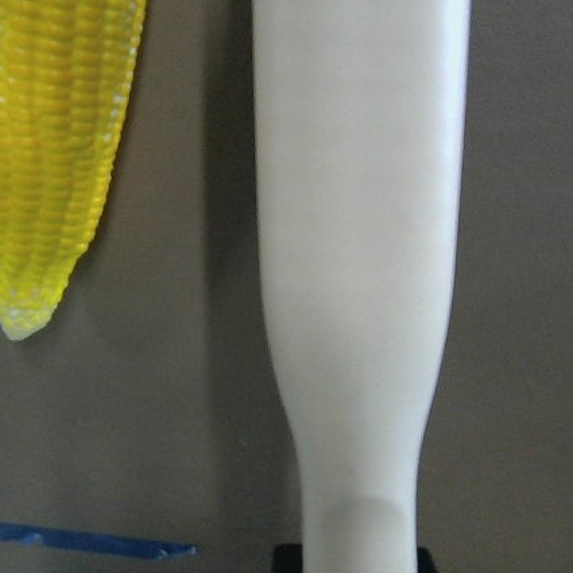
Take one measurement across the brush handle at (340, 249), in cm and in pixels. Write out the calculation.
Actual span ≈ 4.0 cm
Edge pixels: (259, 249), (455, 249)
Apparent span = 455 - 259 = 196 px
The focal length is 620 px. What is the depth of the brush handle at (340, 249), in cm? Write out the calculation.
Distance from the camera = focal length × actual span / apparent span = 620 × 4.0 / 196 = 12.7 cm
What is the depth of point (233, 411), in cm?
24.6
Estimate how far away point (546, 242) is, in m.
0.22
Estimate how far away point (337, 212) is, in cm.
11.7
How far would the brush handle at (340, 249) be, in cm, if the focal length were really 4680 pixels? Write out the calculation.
Distance from the camera = focal length × actual span / apparent span = 4680 × 4.0 / 196 = 95.5 cm
